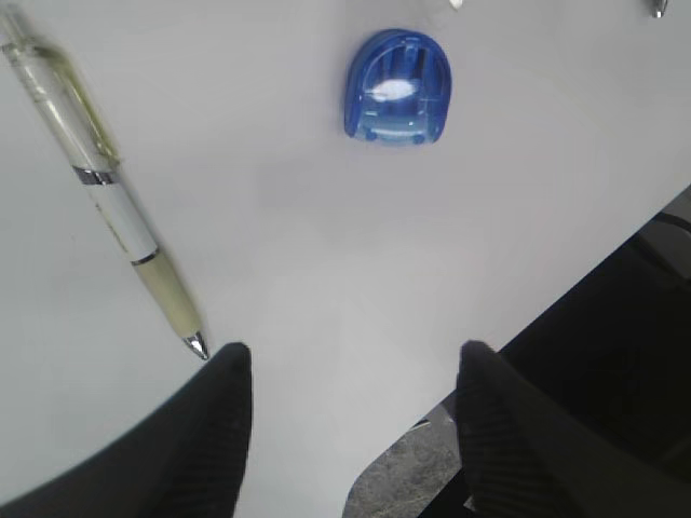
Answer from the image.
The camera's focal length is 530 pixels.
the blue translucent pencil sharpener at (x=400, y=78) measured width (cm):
3.6
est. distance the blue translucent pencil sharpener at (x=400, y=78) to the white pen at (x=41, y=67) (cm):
11.8
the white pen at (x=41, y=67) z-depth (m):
0.174
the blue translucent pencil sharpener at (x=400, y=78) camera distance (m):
0.184
